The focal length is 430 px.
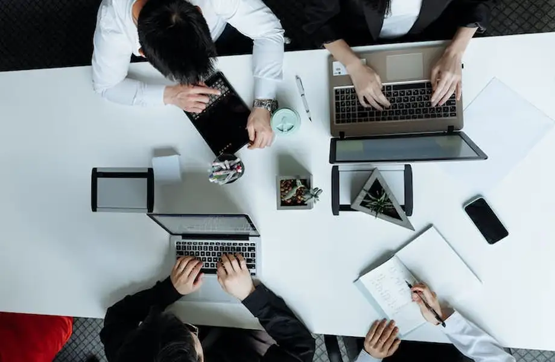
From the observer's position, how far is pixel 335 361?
1292mm

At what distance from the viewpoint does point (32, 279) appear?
135 centimetres

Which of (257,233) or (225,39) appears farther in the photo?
(225,39)

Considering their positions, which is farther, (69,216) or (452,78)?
(69,216)

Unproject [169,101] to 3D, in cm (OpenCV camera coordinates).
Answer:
(-31, -23, 122)

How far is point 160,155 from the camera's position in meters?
1.27

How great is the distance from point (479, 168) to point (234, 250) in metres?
0.70

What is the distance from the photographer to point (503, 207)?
43.9 inches

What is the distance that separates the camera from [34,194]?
134cm

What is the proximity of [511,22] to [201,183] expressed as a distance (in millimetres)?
1280

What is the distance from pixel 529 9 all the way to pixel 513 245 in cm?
97

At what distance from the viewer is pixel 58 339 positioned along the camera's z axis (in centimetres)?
154

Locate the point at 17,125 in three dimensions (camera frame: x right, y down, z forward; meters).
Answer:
(-0.81, -0.17, 1.34)

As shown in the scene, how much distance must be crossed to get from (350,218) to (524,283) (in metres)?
0.47

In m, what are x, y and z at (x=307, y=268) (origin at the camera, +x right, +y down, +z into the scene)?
(0.09, 0.24, 1.20)

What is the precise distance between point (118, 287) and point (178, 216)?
1.18 ft

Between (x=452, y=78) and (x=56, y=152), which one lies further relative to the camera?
(x=56, y=152)

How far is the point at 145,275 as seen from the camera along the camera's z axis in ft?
4.24

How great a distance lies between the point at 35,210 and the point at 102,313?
1.26ft

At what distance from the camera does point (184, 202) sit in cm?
125

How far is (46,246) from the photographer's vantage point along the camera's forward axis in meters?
1.34
